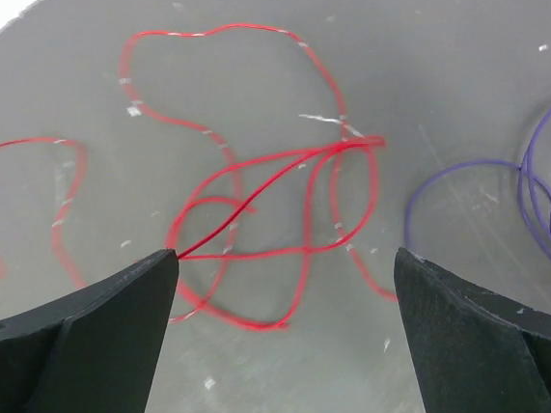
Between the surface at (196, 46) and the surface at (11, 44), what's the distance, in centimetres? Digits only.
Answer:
15.2
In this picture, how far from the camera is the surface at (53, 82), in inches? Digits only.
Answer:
10.8
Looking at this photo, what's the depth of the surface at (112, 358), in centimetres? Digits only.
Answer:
9.5
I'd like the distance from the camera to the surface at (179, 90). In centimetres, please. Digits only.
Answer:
25.1
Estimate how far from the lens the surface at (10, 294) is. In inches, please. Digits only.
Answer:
10.8
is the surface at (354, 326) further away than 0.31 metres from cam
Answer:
no
